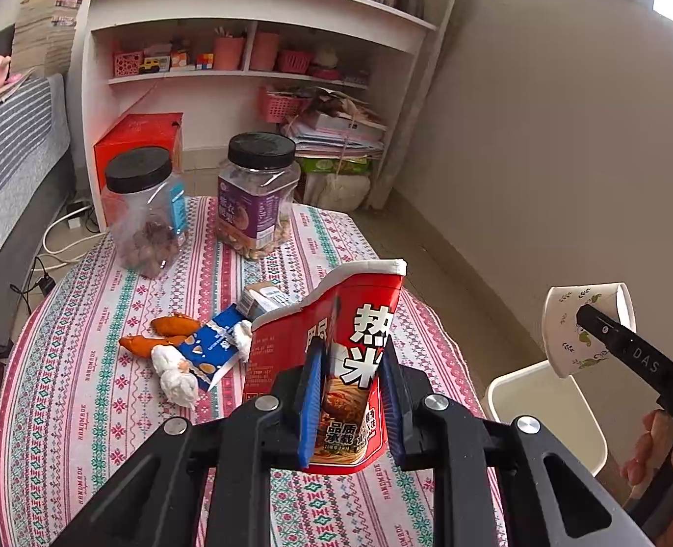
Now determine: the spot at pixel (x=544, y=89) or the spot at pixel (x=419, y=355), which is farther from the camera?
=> The spot at pixel (x=544, y=89)
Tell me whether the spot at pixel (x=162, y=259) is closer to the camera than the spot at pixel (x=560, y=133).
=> Yes
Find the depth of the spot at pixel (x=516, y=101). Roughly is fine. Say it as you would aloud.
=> Six hundred twenty-six millimetres
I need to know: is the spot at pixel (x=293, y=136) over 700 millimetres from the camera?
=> Yes
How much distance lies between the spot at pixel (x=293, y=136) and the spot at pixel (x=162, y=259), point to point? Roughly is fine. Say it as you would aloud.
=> Six hundred sixty-five millimetres
